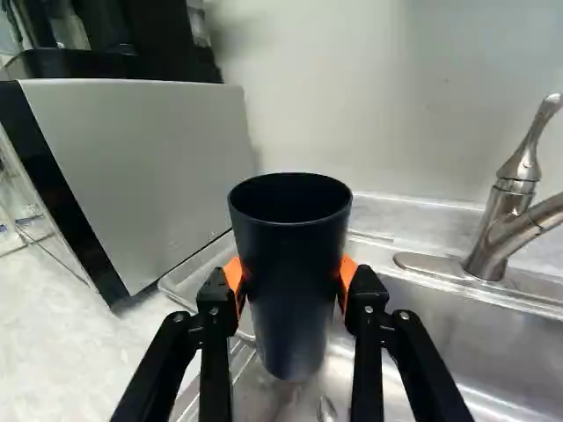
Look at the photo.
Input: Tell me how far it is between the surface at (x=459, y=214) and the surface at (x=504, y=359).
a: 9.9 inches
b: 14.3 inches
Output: a: 9.9 inches
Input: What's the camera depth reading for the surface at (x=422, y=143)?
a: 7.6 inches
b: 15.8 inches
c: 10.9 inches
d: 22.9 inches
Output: b: 15.8 inches
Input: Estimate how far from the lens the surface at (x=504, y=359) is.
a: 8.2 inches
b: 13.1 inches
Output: b: 13.1 inches
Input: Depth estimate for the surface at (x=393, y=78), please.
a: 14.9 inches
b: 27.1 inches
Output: a: 14.9 inches
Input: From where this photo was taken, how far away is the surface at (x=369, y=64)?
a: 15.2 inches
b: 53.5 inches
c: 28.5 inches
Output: a: 15.2 inches
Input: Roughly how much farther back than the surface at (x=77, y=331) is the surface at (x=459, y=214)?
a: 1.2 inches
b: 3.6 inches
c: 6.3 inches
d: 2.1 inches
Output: b: 3.6 inches
